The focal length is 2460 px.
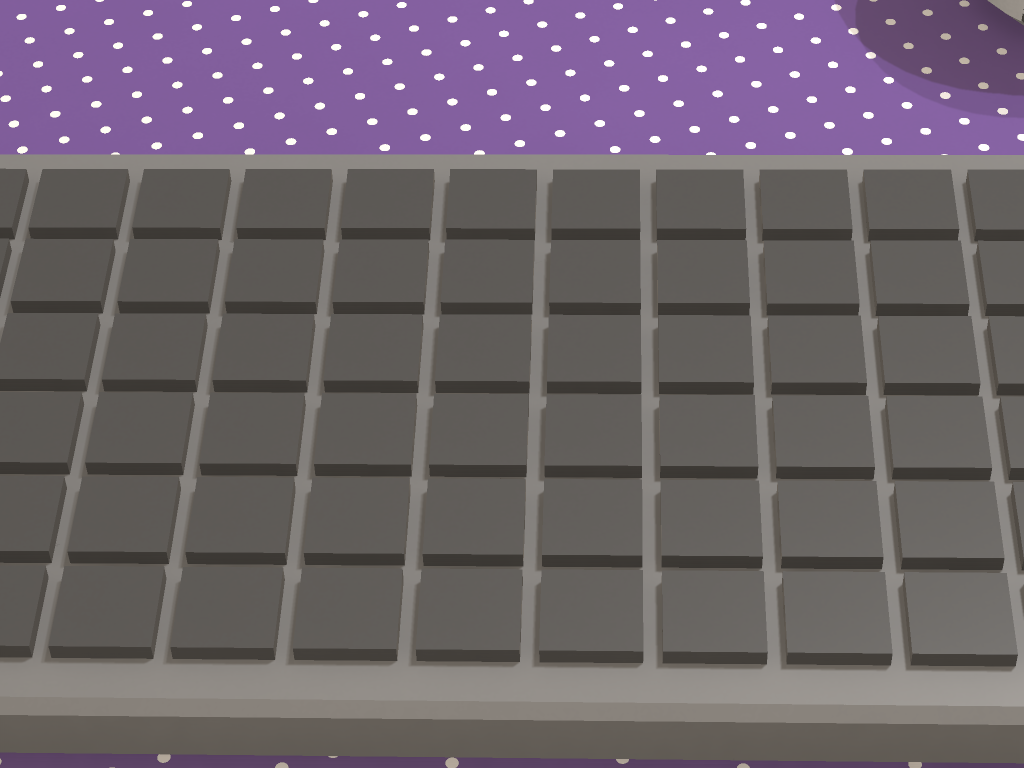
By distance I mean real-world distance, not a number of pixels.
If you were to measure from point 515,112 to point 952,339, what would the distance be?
0.113 m

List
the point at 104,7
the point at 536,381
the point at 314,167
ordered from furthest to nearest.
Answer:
the point at 104,7 → the point at 314,167 → the point at 536,381

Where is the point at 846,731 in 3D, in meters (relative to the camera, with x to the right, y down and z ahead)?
(0.051, 0.053, 0.375)

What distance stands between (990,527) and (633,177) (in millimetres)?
101

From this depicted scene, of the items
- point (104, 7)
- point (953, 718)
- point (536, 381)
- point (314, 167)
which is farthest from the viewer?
point (104, 7)

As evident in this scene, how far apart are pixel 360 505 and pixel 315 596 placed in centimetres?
2.0

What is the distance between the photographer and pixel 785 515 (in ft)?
1.299

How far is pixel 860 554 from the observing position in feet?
1.279

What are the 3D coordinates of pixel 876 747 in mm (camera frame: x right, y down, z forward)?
(56, 56, 378)

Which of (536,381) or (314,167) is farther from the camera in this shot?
(314,167)

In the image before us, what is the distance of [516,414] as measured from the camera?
41.3 centimetres

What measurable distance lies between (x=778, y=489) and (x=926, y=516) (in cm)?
2.4

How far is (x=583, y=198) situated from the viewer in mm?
449

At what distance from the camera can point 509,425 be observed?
0.411 meters

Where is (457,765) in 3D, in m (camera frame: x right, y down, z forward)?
(-0.009, 0.060, 0.385)

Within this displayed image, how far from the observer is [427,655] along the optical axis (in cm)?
38.0

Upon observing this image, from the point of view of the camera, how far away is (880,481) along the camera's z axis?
404mm

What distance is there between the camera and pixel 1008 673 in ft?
1.236

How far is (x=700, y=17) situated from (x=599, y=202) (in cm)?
8.0

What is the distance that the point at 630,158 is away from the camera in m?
0.461

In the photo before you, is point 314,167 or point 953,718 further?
point 314,167

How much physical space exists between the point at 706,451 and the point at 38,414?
11.2 cm

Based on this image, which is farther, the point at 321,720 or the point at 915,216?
the point at 915,216
